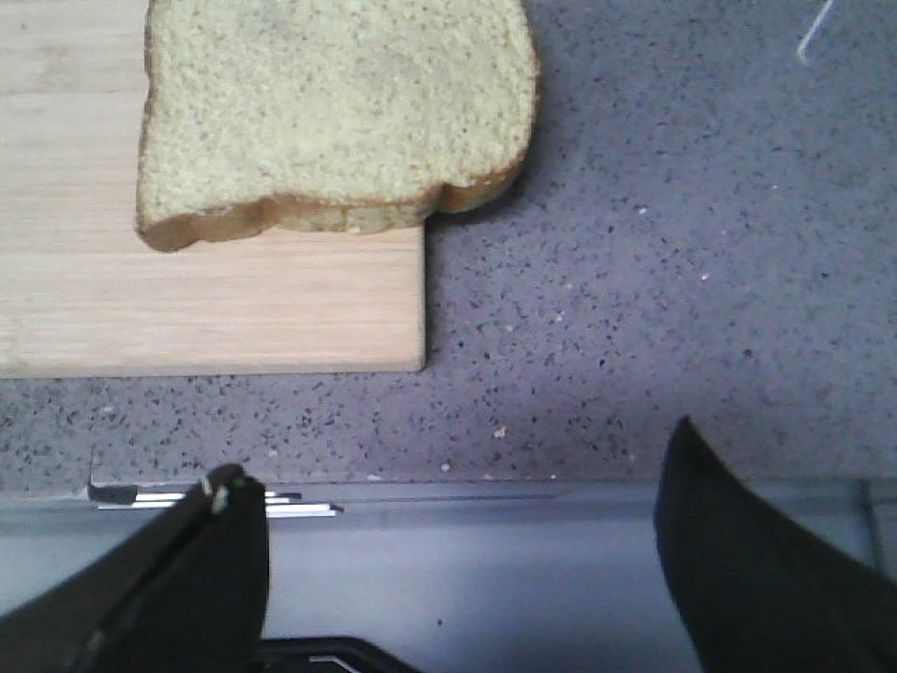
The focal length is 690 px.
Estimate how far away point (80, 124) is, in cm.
26.4
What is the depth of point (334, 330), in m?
0.238
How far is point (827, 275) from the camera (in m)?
0.262
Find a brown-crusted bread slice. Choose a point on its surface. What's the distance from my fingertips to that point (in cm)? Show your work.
Where the fingertips would meet: pixel (461, 509), depth ≈ 11.7 cm
Brown-crusted bread slice: pixel (356, 115), depth ≈ 24.6 cm
Forward = object depth - fingertip depth = 24.6 - 11.7 = 12.9 cm
Right of the fingertips ≈ -3.4 cm
Down from the fingertips ≈ -10.5 cm
Total distance = √(forward² + right² + down²) = √(12.9² + (-3.4)² + (-10.5)²) = 17.0 cm
